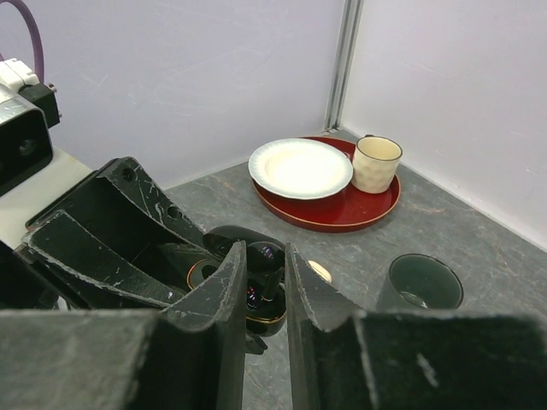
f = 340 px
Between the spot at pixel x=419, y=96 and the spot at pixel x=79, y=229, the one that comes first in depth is the spot at pixel x=79, y=229.
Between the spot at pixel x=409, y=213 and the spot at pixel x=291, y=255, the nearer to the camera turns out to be the spot at pixel x=291, y=255.
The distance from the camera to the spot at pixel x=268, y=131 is 833 mm.
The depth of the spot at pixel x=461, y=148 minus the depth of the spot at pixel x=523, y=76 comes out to 126 mm.
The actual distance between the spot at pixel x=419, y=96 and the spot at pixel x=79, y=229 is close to 729 mm.
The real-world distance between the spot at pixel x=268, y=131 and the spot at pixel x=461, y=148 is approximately 429 mm.
